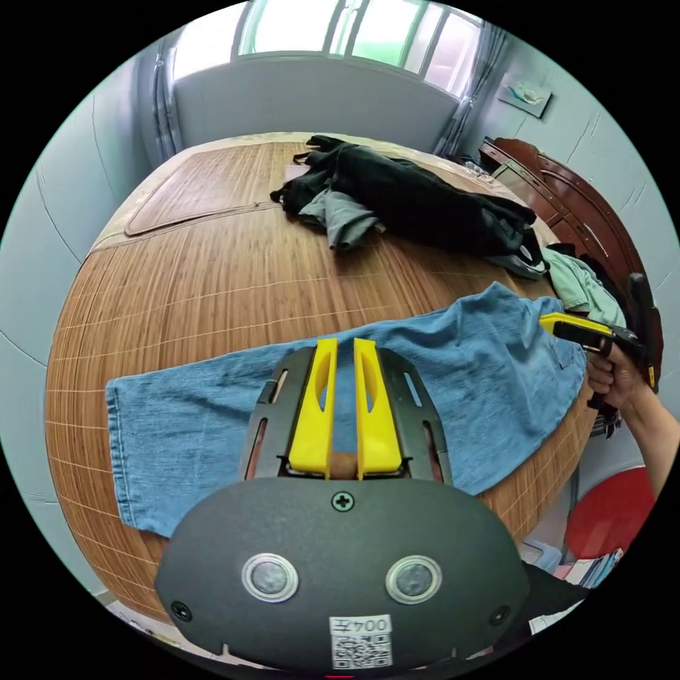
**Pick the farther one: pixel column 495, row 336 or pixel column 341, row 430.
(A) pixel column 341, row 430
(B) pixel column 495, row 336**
B

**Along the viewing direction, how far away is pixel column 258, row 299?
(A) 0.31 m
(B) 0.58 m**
A

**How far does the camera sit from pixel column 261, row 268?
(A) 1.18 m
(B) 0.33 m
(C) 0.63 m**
B

